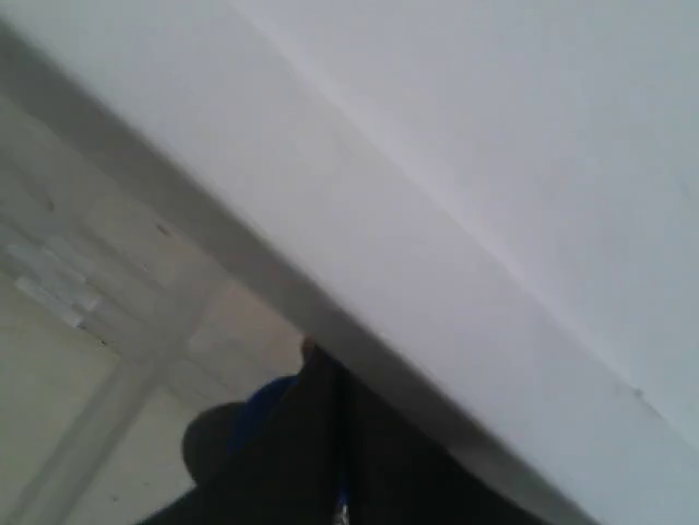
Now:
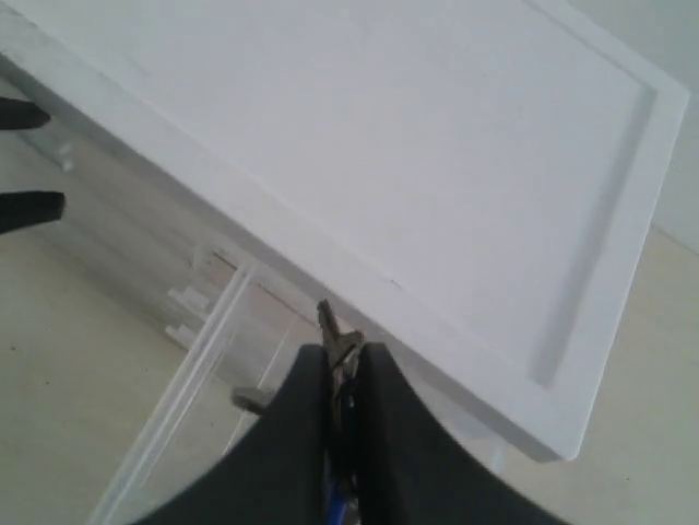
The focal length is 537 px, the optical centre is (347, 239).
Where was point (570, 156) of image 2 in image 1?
out of view
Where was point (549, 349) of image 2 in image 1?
out of view
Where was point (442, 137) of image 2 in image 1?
out of view
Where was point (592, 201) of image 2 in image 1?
out of view
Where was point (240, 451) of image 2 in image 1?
on the gripper
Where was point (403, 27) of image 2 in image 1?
out of view
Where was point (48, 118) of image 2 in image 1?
out of view
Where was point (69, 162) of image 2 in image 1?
out of view
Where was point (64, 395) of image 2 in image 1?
out of view
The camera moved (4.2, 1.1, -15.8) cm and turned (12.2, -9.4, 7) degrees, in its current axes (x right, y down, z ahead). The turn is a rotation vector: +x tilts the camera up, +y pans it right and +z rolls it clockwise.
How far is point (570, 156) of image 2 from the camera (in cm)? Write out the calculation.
In image 1: out of view, so can't triangulate
Depth ≈ 28.6 cm
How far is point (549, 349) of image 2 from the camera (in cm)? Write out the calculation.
In image 1: out of view, so can't triangulate
Depth ≈ 23.0 cm
